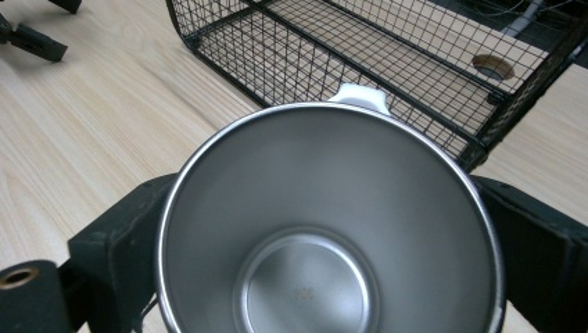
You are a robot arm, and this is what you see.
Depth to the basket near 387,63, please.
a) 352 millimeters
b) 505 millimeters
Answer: a)
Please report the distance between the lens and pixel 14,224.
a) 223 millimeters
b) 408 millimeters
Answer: a)
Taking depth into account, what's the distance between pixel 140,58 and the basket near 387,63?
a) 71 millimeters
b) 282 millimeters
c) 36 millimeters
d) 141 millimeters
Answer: b)
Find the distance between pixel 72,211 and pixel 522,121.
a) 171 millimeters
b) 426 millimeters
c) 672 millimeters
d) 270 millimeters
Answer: b)
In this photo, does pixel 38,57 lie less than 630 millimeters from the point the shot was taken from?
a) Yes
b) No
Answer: a)
